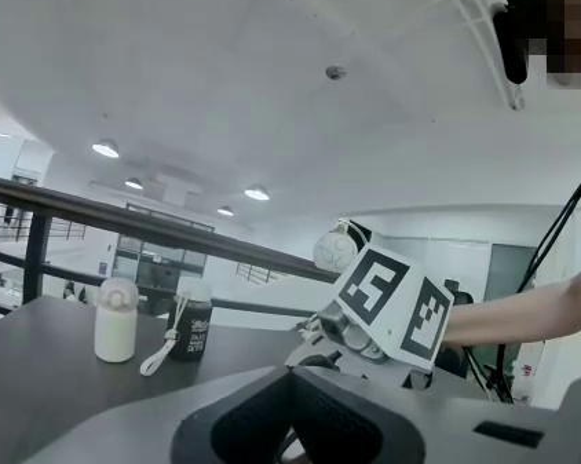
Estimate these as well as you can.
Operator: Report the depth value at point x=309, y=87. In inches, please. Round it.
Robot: Roughly 110 in from the viewpoint.
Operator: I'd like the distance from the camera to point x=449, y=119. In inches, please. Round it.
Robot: Depth: 96 in.
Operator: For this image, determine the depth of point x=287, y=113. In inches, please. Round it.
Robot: I'd say 132 in.
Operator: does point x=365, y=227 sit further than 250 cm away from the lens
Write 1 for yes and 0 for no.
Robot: 1
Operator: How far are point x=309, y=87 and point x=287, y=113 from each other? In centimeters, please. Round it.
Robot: Estimated: 65 cm.
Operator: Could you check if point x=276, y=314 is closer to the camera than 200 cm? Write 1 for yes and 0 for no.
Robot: 1
